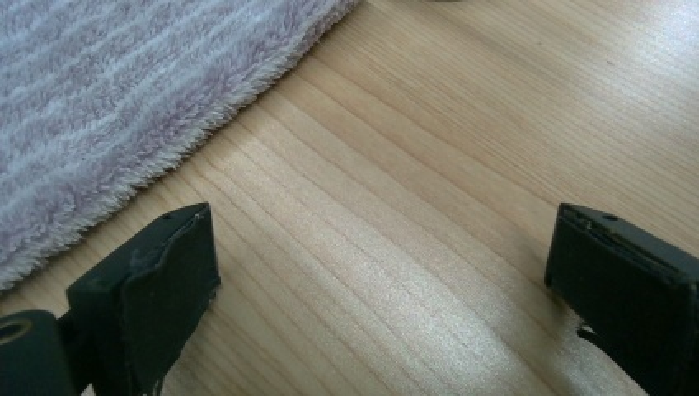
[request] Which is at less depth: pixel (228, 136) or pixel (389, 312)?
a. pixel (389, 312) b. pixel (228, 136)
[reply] a. pixel (389, 312)
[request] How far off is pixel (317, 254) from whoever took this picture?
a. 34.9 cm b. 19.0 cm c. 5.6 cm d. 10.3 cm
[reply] d. 10.3 cm
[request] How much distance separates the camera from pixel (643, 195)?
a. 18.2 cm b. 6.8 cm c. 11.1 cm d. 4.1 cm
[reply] c. 11.1 cm
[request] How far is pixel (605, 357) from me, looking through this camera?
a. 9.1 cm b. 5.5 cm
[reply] a. 9.1 cm
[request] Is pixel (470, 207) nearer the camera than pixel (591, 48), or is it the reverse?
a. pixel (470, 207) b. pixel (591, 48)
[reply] a. pixel (470, 207)
